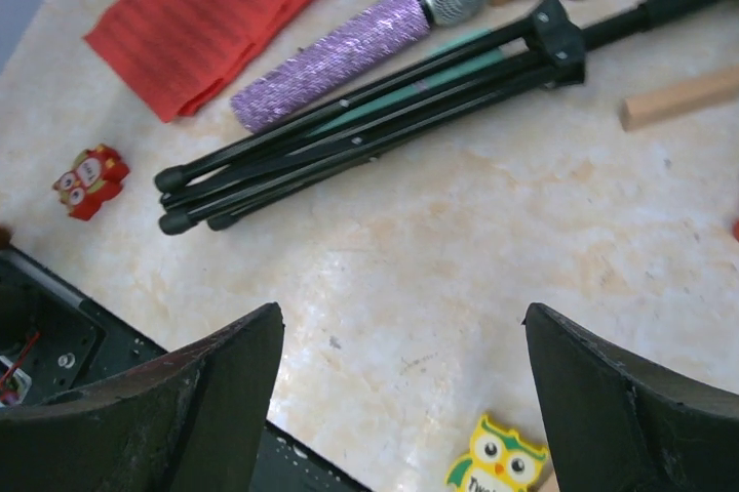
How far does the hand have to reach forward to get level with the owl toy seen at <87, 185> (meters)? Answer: 0.248 m.
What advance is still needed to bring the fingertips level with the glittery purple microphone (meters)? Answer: 0.289 m.
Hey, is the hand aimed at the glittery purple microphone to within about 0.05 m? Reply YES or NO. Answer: YES.
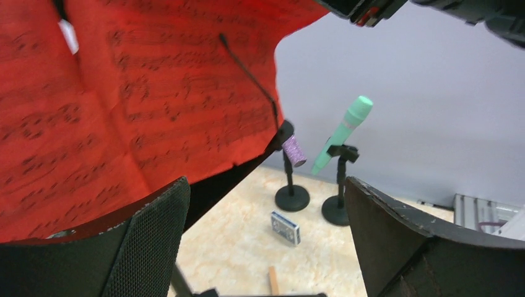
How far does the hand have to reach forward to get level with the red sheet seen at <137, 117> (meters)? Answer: 0.060 m.
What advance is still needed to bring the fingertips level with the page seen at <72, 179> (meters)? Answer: 0.011 m.
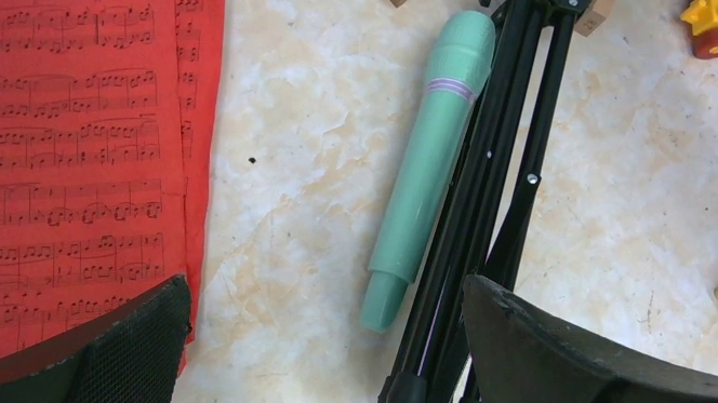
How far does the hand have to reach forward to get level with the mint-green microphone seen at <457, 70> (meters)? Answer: 0.206 m.
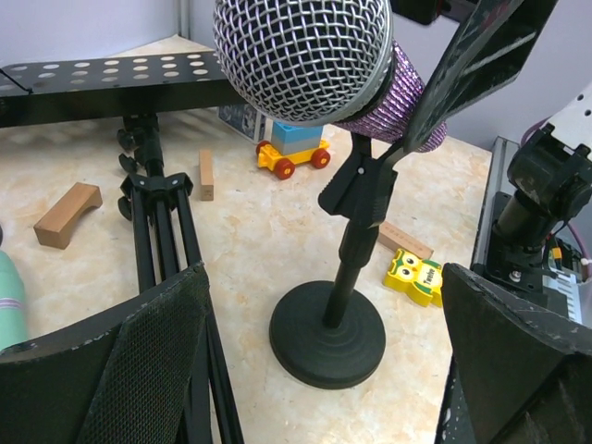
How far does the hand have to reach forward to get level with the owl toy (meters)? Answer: 0.152 m.
